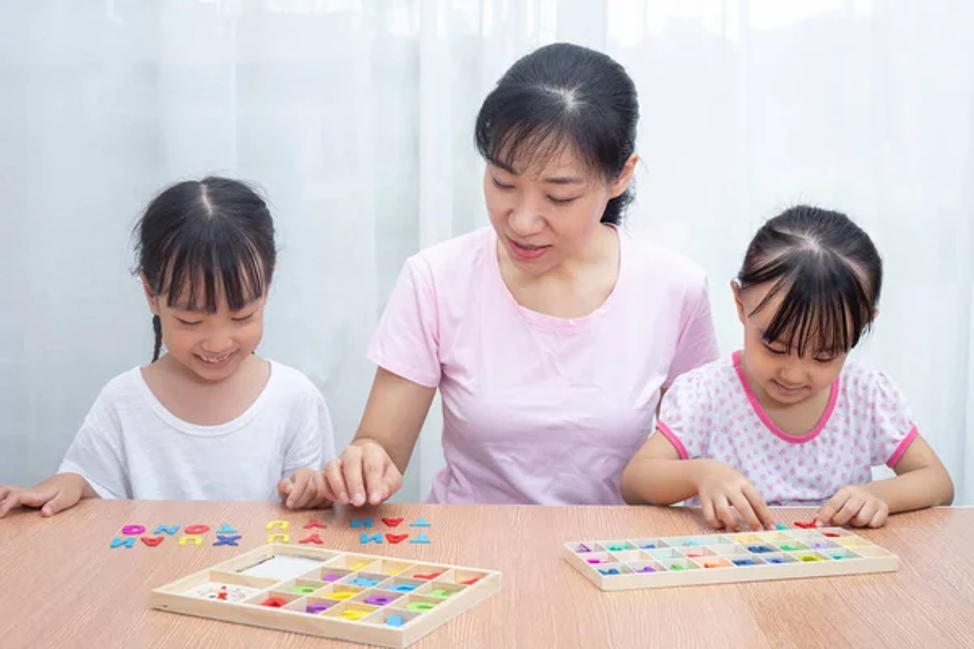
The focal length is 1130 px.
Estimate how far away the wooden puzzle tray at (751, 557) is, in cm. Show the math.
Opposite edges: (574, 567), (886, 548)
Real size ≈ 28.2 cm
Size in pixels = √((886 − 574)² + (567 − 548)²) = 313 px
Depth = focal length × real size ÷ size in pixels = 1130 × 28.2 ÷ 313 = 101.8 cm
